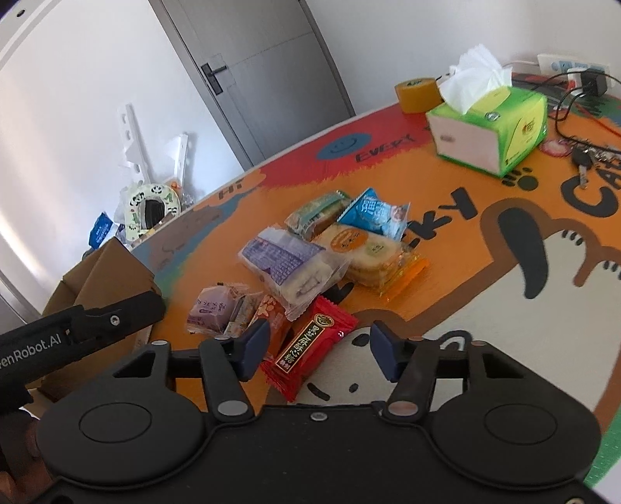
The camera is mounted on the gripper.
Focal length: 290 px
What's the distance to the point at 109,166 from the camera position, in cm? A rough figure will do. Around 153 cm.
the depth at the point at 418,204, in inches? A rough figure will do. Roughly 10 in from the viewpoint.
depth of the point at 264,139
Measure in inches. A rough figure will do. The camera is 71 in from the point at 264,139.
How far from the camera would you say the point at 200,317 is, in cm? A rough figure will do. That's 23 cm.
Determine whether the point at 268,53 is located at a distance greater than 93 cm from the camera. yep
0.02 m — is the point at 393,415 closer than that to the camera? nope
